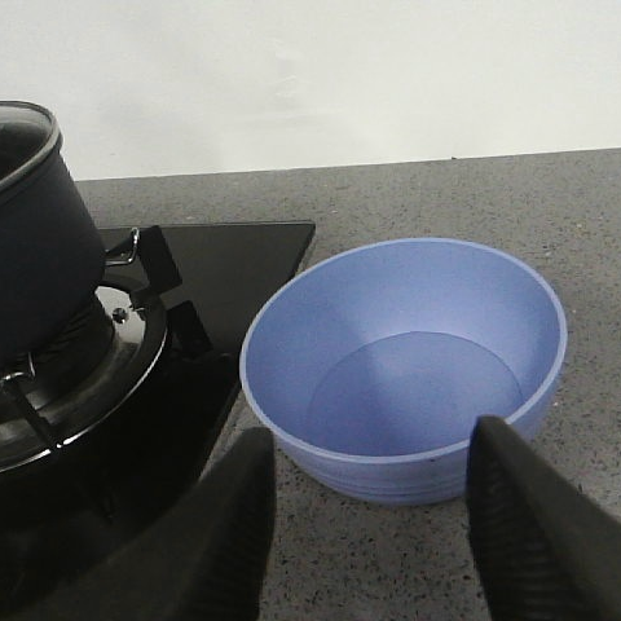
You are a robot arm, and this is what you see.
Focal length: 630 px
Question: If a spotlight crossed the photo starting at the right edge, would it light the light blue bowl located at (404, 339) after or before lighting the centre?
Answer: before

Question: Would it be wrong to say the part of the light blue bowl located at (404, 339) is in the right half of the picture?
Answer: no

